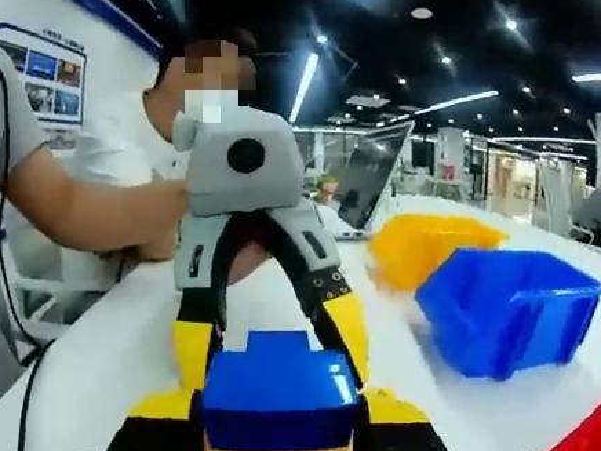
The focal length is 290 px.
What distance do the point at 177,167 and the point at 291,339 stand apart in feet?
1.954

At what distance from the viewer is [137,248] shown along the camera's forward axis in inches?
17.35

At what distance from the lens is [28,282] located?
484 millimetres

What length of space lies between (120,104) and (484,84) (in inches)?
193.01

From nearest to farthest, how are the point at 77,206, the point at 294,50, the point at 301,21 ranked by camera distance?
the point at 77,206
the point at 301,21
the point at 294,50

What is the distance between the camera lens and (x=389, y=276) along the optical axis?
358mm

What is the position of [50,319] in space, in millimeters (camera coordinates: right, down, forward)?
(-524, 182, 419)

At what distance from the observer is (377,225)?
2.370ft

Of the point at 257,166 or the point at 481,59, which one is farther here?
the point at 481,59

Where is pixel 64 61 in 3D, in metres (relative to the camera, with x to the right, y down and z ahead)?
(-1.494, -1.158, 1.203)

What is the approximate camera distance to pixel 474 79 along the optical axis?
347.5cm

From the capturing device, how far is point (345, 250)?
51.1 cm

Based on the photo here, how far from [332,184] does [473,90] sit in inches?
173.34

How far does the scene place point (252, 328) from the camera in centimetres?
25.9

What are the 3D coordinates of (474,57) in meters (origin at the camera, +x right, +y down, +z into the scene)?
(2.335, -2.295, 2.879)

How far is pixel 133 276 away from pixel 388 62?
4494mm

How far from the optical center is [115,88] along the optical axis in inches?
77.28

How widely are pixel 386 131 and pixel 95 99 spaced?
7.175 feet

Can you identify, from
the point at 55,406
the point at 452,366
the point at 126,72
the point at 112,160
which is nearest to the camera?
the point at 55,406

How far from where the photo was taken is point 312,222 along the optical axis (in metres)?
0.195

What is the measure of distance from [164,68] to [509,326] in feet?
2.316

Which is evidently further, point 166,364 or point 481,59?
point 481,59

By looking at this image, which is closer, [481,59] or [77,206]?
[77,206]
